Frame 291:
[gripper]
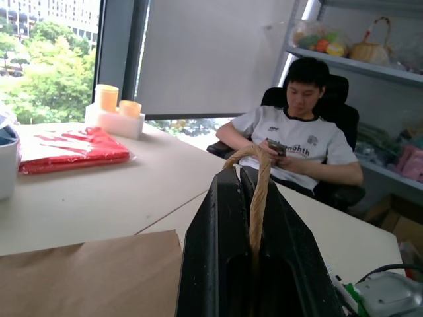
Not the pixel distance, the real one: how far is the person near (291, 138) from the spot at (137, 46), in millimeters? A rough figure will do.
Going straight from the person near (291, 138) to the spot at (137, 46) covers 753 mm.
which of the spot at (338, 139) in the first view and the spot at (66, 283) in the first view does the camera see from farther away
Ranking the spot at (338, 139) in the first view and the spot at (66, 283) in the first view by depth, the farther comes out as the spot at (338, 139) in the first view.
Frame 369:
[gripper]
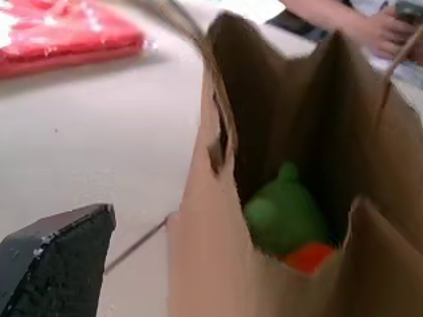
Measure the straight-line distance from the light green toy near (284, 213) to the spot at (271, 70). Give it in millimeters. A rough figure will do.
In the real scene, the light green toy near (284, 213) and the spot at (271, 70) are separated by 76 mm, point to point.
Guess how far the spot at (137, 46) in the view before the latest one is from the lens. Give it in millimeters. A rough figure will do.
The range from the camera to the spot at (137, 46) in the view before the latest one is 978 mm.
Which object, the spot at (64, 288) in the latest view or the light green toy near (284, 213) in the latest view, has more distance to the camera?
Of the spot at (64, 288) in the latest view and the light green toy near (284, 213) in the latest view, the more remote from the camera is the light green toy near (284, 213) in the latest view.
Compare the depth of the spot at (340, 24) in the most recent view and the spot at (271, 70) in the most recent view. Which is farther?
Of the spot at (340, 24) in the most recent view and the spot at (271, 70) in the most recent view, the more distant from the viewpoint is the spot at (340, 24) in the most recent view.
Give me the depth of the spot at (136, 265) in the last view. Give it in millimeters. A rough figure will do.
From the lens, the spot at (136, 265) in the last view is about 316 mm away.
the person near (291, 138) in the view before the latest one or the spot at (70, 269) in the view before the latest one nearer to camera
Checking the person near (291, 138) in the view before the latest one against the spot at (70, 269) in the view before the latest one, the one with less depth is the spot at (70, 269) in the view before the latest one.
